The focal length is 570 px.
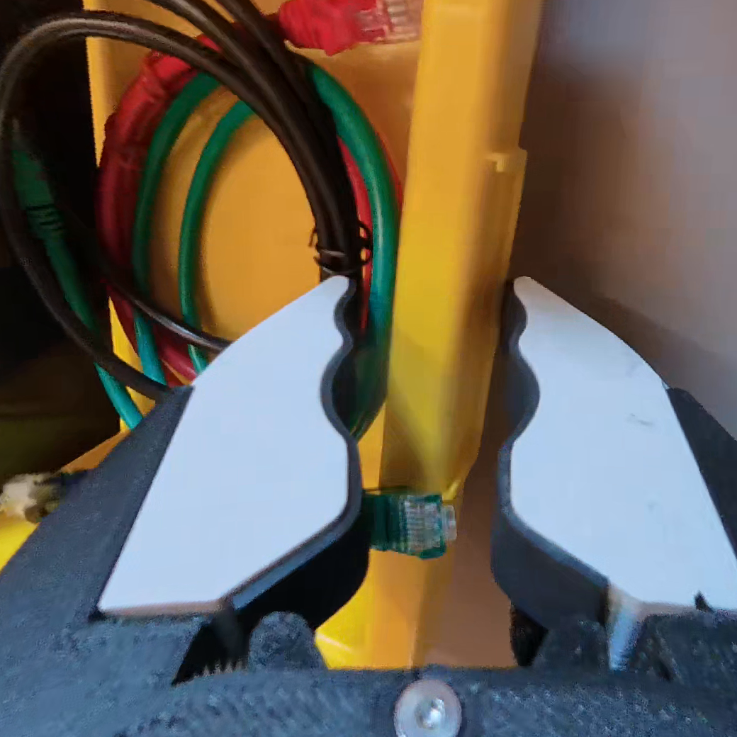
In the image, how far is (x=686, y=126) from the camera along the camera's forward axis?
123mm

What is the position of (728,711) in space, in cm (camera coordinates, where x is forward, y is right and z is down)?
(5.3, 3.4, 3.2)

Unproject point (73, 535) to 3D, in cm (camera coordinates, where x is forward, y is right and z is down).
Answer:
(7.6, -3.5, 2.0)

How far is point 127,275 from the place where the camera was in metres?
0.200

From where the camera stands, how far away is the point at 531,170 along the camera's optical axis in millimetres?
143

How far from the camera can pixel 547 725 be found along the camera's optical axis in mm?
50

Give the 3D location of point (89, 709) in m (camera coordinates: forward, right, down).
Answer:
(0.060, -0.025, 0.031)

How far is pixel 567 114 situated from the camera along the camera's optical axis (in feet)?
0.439

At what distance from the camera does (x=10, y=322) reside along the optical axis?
0.203 m

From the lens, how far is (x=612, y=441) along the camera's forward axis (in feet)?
0.265

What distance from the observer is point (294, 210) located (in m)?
0.177

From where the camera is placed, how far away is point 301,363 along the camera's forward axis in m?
0.100
